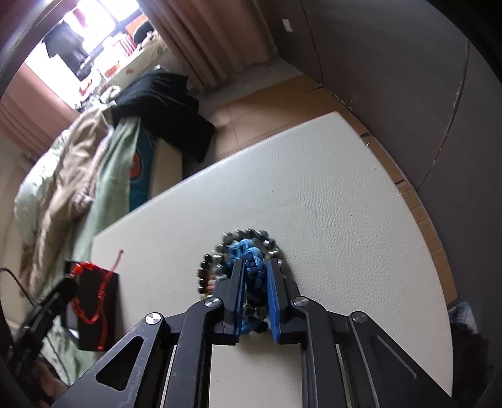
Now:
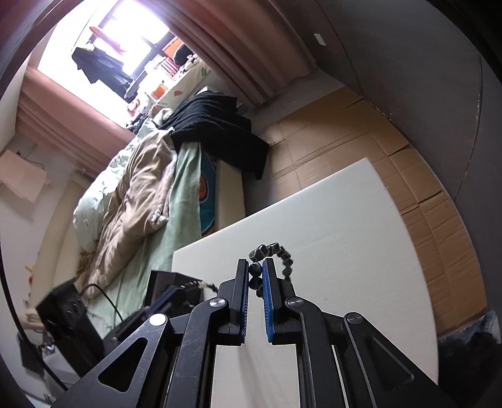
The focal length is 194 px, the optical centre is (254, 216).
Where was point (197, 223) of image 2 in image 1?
[125, 205]
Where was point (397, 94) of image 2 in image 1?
[361, 81]
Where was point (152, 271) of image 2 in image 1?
[66, 262]
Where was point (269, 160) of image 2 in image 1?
[214, 142]
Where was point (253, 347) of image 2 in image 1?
hidden
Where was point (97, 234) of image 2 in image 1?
[36, 224]
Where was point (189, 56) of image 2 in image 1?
[148, 33]
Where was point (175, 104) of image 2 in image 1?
[125, 83]
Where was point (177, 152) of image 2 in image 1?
[115, 127]
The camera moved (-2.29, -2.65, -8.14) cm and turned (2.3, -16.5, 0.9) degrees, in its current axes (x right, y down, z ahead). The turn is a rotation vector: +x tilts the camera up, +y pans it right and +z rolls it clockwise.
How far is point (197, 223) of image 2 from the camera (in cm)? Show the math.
Match in image 1: (125, 205)
Lens distortion: too large to triangulate
Estimated depth ≈ 55.8 cm
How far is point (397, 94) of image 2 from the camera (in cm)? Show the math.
Match in image 1: (361, 81)
Lens distortion: too large to triangulate
Estimated depth ≈ 45.9 cm
